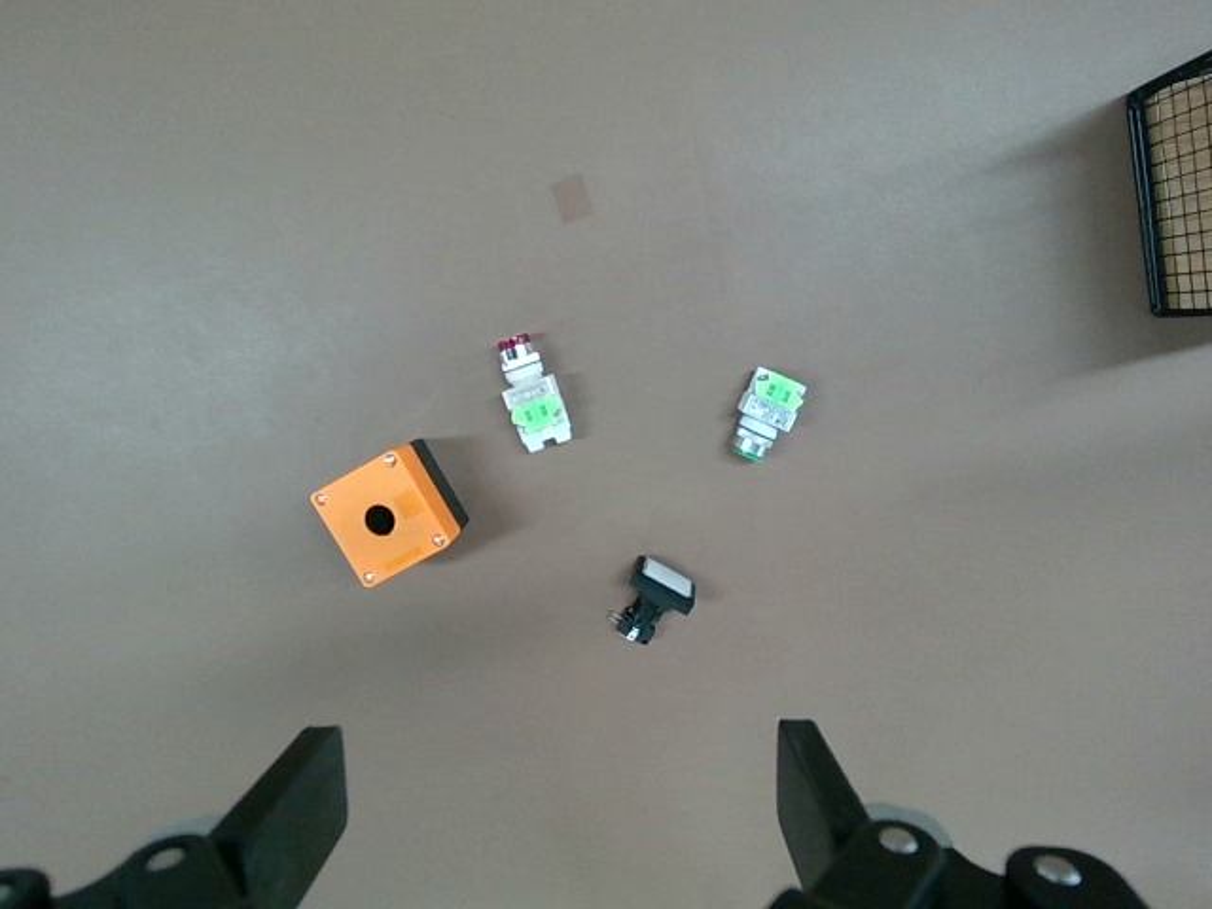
Query: Not the length, the width: how wide is the orange box? Roughly is fine.
Result: approximately 9 cm
